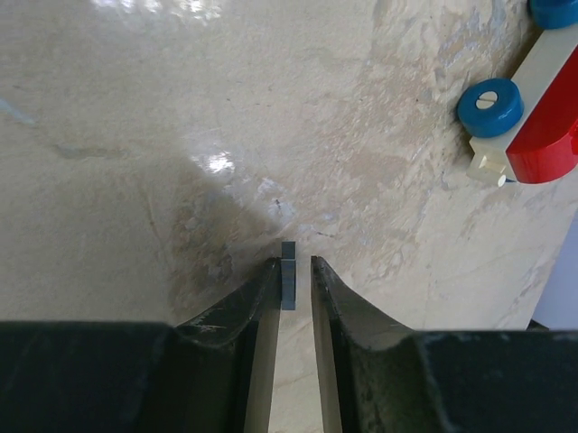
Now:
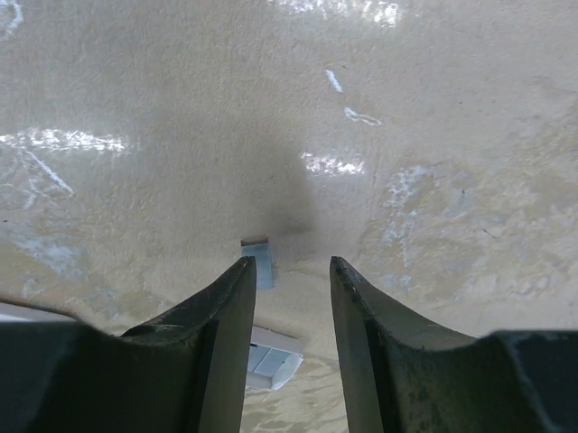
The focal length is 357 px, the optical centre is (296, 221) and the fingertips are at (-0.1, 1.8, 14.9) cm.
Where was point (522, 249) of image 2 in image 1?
[365, 236]
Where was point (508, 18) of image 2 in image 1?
out of view
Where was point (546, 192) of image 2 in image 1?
[368, 172]
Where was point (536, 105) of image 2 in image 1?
[321, 82]
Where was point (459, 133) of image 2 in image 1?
[243, 137]
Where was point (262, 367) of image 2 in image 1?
out of view
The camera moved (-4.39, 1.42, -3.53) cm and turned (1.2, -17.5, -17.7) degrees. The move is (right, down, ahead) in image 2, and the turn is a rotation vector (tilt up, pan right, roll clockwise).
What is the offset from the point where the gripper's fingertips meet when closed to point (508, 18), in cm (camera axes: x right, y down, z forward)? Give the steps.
In image 1: out of view, so can't triangulate
Depth by eye ≈ 13.4 cm
Right of the camera ≈ 8.1 cm
Down from the camera ≈ -7.8 cm
Offset = (right, down, depth) − fingertips = (8.1, -7.8, 13.4) − (-0.1, 1.8, 14.9) = (8.2, -9.6, -1.5) cm
Would the fingertips close on that exact spot? no
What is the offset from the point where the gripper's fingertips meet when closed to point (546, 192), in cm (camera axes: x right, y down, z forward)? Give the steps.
In image 1: (368, 172)
Lens distortion: too large to triangulate
Depth by eye ≈ 17.9 cm
Right of the camera ≈ 12.8 cm
Down from the camera ≈ -1.5 cm
Offset = (right, down, depth) − fingertips = (12.8, -1.5, 17.9) − (-0.1, 1.8, 14.9) = (12.9, -3.3, 3.0) cm
Would the fingertips close on that exact spot? no
